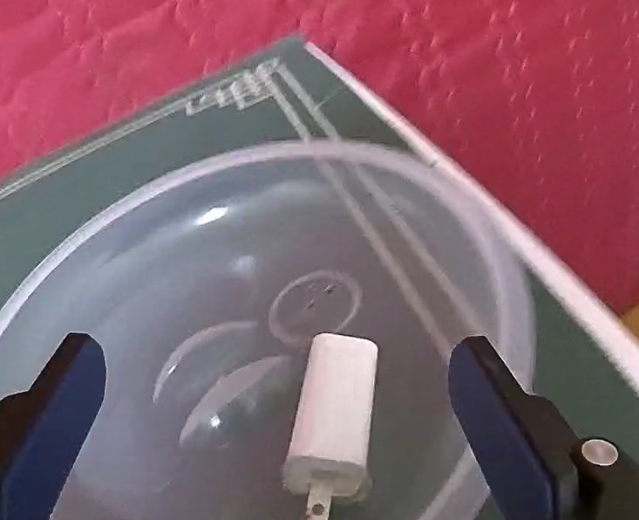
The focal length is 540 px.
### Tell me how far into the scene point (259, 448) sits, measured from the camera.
17.5 centimetres

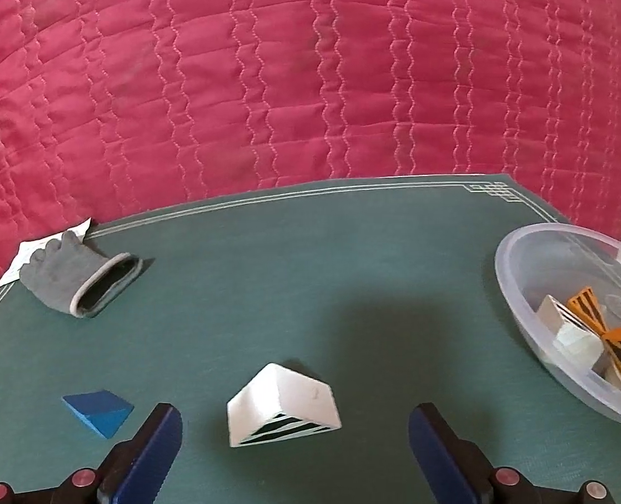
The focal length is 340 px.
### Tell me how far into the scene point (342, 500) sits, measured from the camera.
12.3 centimetres

